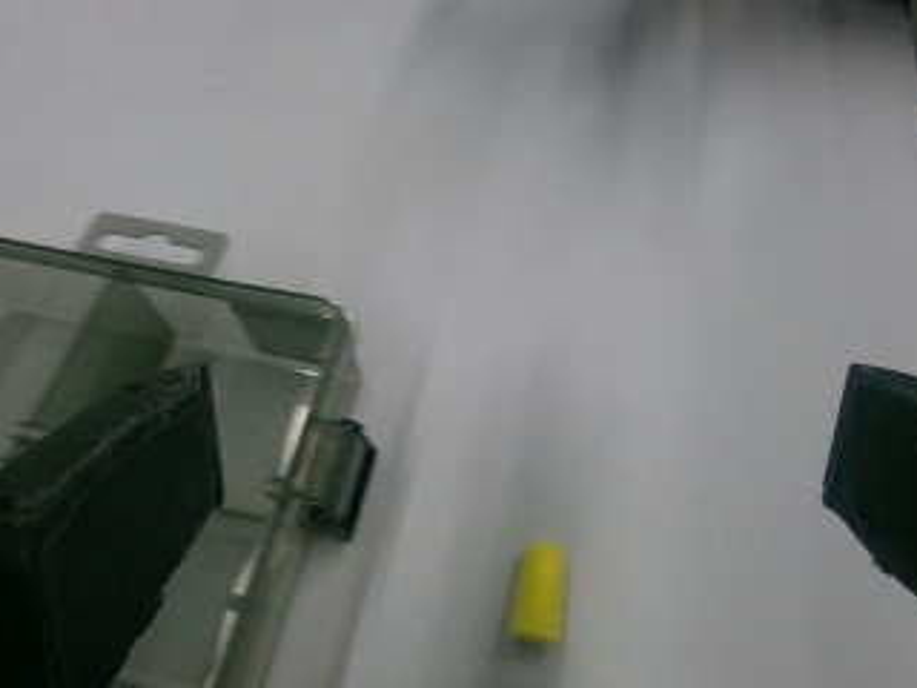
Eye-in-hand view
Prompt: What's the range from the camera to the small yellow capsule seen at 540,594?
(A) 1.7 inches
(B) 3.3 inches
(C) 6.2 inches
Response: (C) 6.2 inches

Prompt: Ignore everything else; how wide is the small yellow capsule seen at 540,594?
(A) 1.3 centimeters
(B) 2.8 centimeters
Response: (A) 1.3 centimeters

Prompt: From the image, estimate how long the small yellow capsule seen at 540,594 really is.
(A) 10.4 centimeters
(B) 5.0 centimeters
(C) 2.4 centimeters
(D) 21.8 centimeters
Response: (C) 2.4 centimeters

